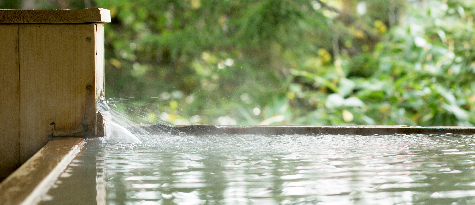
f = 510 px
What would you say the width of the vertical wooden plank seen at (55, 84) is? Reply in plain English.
That'd be about 18 centimeters.
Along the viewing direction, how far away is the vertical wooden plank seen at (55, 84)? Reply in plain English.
The camera is 120 centimeters from the vertical wooden plank seen at (55, 84).
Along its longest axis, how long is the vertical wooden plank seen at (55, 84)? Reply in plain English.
That's around 34 centimeters.
